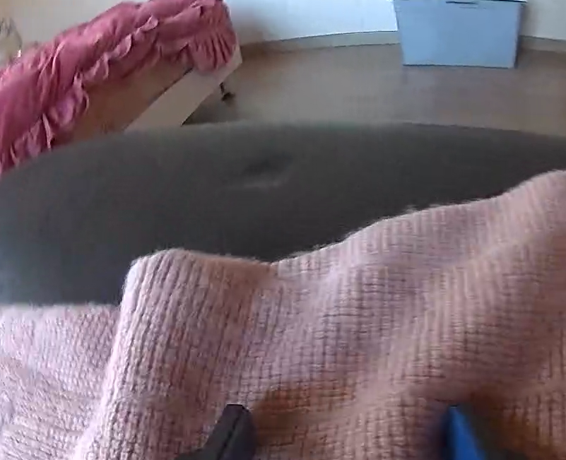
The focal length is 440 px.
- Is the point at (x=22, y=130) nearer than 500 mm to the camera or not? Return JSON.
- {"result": false}
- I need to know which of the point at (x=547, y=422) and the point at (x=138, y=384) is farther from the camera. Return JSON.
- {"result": "point at (x=138, y=384)"}
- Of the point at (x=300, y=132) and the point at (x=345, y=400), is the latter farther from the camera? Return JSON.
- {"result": false}
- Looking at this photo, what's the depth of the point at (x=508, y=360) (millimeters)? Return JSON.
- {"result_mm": 107}
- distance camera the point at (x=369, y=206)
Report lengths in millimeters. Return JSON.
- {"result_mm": 181}
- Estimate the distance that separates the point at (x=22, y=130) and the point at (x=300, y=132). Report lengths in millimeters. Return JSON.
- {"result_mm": 749}
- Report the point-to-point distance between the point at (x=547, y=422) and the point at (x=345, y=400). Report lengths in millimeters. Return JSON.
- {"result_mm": 57}
